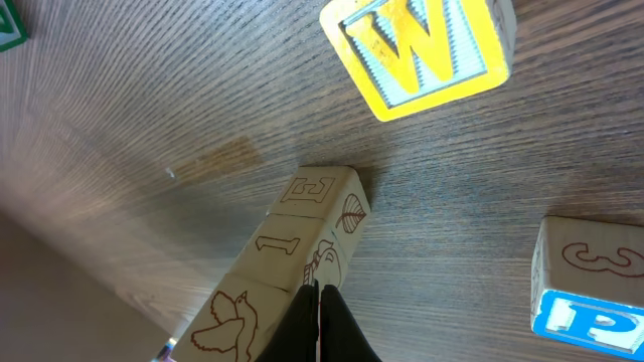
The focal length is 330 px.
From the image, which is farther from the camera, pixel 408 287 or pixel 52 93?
pixel 52 93

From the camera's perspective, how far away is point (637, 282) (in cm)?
9.1

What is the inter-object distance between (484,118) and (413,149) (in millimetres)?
27

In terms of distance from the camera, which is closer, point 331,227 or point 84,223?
point 331,227

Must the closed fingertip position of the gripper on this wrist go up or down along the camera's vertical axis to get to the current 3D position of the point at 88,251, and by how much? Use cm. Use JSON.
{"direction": "down", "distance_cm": 8.6}

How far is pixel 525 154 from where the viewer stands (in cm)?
10.3

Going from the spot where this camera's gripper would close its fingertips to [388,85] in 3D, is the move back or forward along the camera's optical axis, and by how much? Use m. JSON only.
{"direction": "back", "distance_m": 0.020}

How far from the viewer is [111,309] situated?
750 millimetres

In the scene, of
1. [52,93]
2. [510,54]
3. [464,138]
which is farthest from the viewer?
[52,93]

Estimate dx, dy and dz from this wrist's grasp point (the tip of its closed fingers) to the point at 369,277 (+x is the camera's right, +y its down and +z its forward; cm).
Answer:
(3.1, 2.4, 10.2)

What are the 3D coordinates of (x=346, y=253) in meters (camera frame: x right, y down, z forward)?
(0.011, 0.030, 0.134)

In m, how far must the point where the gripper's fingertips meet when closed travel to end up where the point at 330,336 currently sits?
0.031

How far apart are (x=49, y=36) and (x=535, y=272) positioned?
0.250 m

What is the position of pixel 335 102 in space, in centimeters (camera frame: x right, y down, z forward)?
(0.6, -2.9, 12.0)

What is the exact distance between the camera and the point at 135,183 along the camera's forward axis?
0.254 m

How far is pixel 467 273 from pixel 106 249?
1.652 ft

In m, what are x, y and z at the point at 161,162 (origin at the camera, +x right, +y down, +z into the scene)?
(-0.102, -0.012, 0.212)

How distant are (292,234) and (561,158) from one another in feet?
0.298

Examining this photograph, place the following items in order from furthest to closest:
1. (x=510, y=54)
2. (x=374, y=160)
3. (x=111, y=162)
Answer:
1. (x=111, y=162)
2. (x=374, y=160)
3. (x=510, y=54)

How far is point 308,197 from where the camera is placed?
0.134 meters

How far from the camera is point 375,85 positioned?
75mm

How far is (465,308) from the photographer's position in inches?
6.95

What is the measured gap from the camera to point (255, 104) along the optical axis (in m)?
0.139

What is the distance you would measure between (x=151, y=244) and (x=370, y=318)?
9.81 inches

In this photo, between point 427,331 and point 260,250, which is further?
point 427,331

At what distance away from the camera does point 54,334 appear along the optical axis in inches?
26.95

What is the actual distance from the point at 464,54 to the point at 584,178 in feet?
0.229
